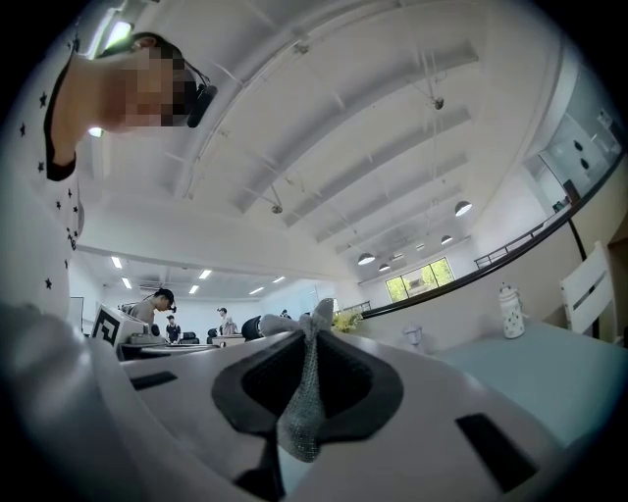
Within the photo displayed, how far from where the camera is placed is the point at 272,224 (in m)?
3.770

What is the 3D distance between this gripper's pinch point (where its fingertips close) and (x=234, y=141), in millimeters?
2670

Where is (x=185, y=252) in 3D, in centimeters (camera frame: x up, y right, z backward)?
(6.4, -218.8, -208.9)

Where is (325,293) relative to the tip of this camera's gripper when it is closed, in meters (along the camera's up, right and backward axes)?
(-1.300, 0.442, -5.117)

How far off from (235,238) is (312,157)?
2.253 m

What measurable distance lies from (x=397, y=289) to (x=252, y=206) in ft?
17.783

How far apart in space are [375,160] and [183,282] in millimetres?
6837

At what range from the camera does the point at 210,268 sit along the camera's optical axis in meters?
2.416

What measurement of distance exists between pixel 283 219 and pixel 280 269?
134.3cm

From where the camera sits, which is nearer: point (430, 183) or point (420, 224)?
point (430, 183)

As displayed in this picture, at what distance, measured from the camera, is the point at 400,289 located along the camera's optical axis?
16.223ft

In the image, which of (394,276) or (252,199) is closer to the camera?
(252,199)

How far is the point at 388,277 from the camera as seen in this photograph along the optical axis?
17.472ft

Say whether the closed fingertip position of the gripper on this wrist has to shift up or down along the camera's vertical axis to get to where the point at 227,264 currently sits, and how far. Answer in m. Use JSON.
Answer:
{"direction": "down", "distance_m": 0.103}

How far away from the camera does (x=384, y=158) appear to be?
8.735 ft

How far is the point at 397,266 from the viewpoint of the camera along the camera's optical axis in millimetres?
5319

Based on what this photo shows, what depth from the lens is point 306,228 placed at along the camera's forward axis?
4.517 metres

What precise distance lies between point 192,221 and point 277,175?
1801 mm

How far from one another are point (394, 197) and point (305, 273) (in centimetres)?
334.9

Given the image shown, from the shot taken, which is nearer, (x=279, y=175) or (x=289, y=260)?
(x=279, y=175)

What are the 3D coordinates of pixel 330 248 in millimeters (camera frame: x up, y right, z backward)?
(281, 632, -5464)

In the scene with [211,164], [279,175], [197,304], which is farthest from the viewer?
[197,304]

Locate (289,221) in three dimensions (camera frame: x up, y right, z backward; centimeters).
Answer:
(96.3, -63.7, -397.1)

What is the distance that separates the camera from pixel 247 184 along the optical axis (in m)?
2.579

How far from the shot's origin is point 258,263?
3170 millimetres

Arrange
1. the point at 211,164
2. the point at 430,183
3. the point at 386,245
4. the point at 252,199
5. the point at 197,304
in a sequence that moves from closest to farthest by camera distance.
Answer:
the point at 211,164
the point at 252,199
the point at 430,183
the point at 197,304
the point at 386,245

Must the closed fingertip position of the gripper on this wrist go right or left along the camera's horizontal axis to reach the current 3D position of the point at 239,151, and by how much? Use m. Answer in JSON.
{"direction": "left", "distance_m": 1.150}
